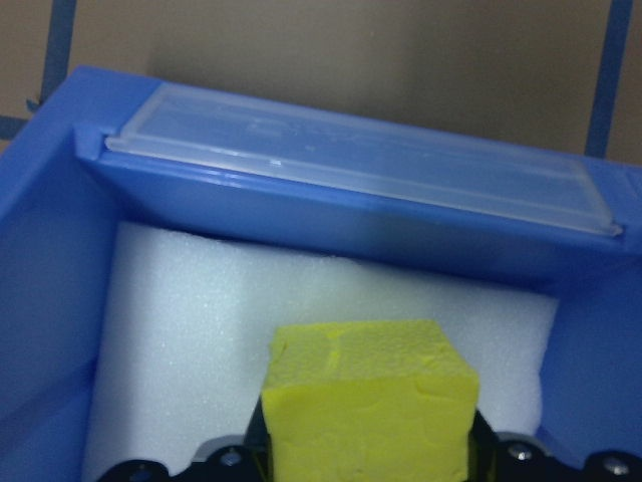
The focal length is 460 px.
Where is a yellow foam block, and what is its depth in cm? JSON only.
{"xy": [371, 401], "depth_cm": 12.0}
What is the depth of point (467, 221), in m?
0.14
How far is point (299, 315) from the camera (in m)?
0.18
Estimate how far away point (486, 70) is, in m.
0.21
